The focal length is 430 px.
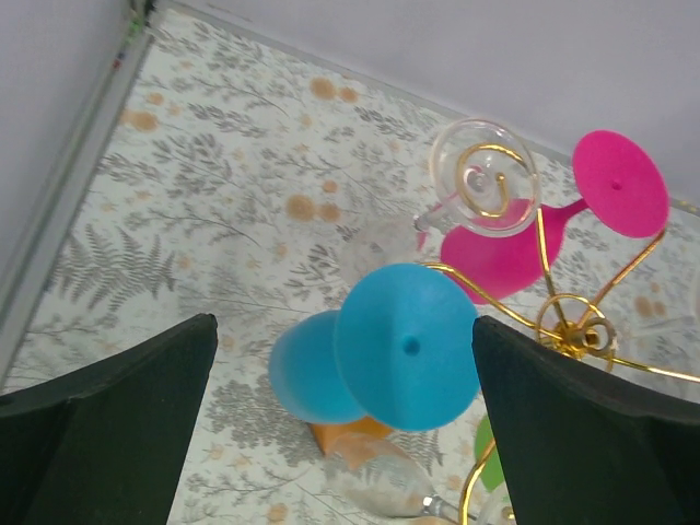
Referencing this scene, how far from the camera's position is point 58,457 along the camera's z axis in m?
0.070

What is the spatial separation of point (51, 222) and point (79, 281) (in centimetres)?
7.6

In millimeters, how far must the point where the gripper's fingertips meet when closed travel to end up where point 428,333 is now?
64

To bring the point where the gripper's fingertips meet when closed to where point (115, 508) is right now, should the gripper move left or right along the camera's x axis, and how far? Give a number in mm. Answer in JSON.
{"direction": "left", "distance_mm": 45}

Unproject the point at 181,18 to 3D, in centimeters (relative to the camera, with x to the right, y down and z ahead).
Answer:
(-24.5, -35.5, 59.8)

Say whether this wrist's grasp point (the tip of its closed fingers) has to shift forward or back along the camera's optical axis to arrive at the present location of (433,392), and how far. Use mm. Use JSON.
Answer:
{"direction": "forward", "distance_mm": 39}

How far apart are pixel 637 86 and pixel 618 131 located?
10.3 cm

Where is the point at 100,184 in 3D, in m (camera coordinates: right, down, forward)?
(-0.299, -0.099, 0.499)

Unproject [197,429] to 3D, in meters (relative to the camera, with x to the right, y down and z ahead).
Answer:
(-0.169, 0.175, 0.459)

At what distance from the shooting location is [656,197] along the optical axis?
0.896 ft

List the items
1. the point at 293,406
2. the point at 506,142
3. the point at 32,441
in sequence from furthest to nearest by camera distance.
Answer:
the point at 293,406, the point at 506,142, the point at 32,441

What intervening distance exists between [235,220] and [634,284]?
683 mm

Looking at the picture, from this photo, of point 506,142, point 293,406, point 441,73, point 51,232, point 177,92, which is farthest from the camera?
point 441,73

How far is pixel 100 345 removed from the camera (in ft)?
1.482

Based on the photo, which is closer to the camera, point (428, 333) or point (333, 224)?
point (428, 333)

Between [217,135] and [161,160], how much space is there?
80mm

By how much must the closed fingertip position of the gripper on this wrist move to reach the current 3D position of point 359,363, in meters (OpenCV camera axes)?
(0.006, 0.023, 0.035)

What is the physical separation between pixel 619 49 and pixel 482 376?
642 mm

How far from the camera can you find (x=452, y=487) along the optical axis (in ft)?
1.745

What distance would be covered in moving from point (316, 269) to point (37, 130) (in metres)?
0.343

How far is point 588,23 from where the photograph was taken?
1.806ft

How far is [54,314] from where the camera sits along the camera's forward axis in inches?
17.56

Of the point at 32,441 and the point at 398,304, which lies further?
the point at 398,304

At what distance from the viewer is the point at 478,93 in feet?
2.269

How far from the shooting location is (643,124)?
27.51 inches

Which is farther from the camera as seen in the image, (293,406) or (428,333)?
(293,406)

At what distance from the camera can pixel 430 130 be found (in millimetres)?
689
